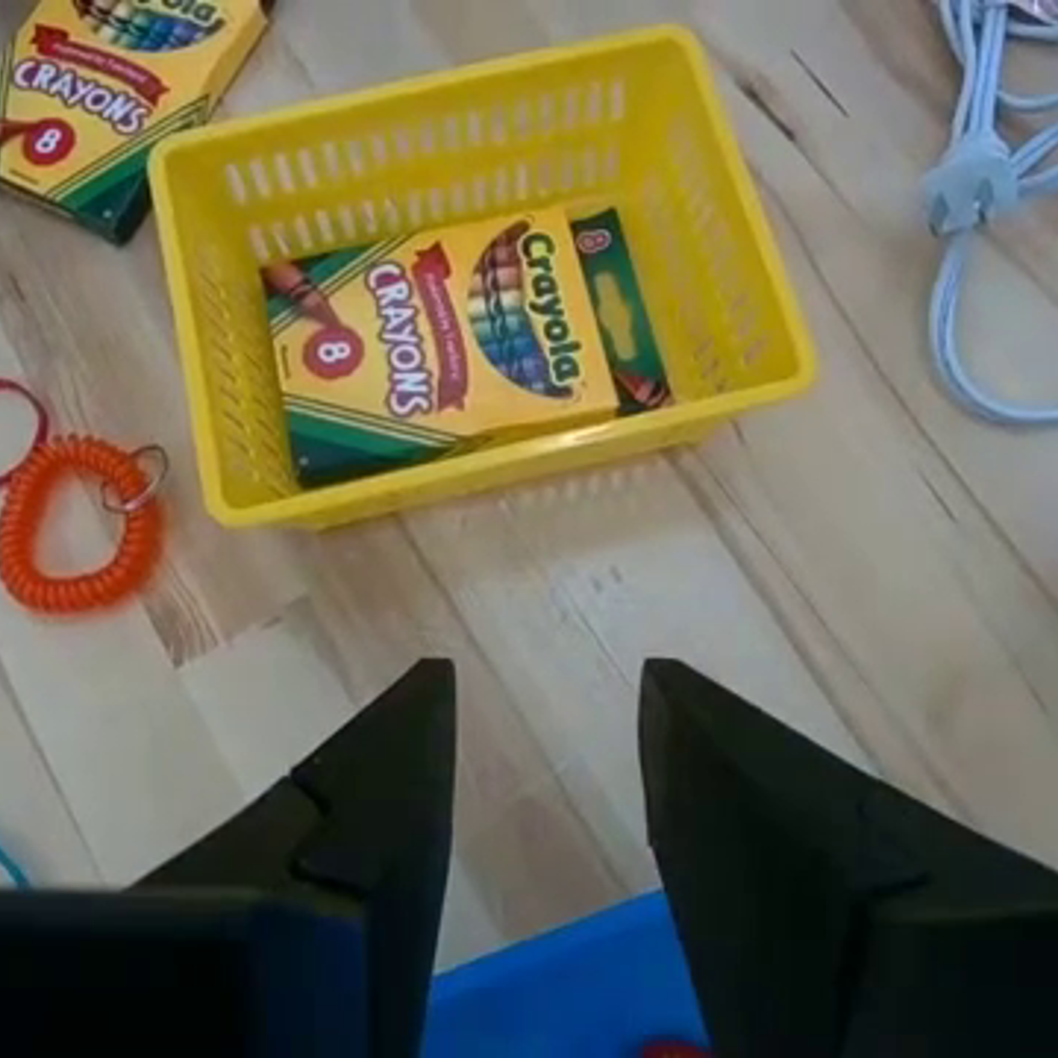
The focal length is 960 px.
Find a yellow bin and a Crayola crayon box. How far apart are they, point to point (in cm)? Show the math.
Yellow bin: at (583, 121), depth ≈ 27.9 cm
Crayola crayon box: at (439, 351), depth ≈ 28.5 cm
Gap across the image ≈ 7.9 cm
Depth gap = 28.5 − 27.9 = 0.6 cm
Straight-line distance = √(gap across the image² + depth gap²) = √(7.9² + 0.6²) = 7.9 cm
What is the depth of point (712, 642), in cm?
27.4
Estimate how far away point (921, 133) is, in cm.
31.4
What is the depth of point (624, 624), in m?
0.276
